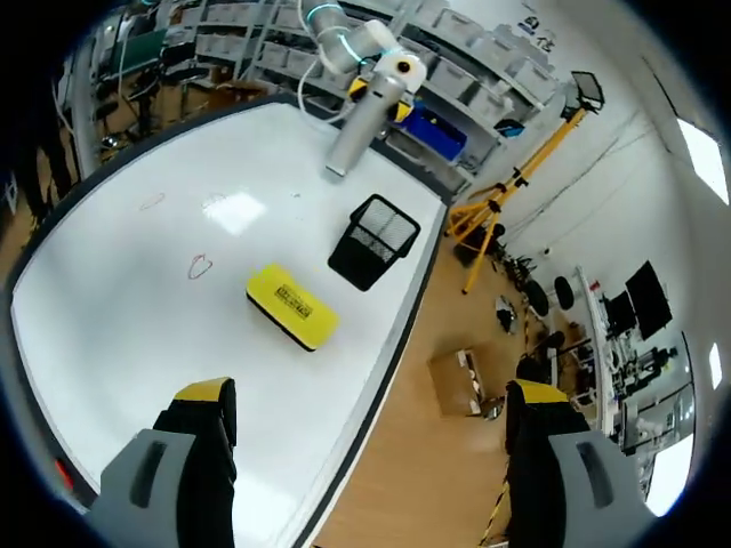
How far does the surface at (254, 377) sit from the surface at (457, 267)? about 182.1 cm
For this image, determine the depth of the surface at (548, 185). about 173.6 cm
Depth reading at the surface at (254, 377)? about 22.1 cm
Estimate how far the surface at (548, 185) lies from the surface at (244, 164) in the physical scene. about 248.2 cm
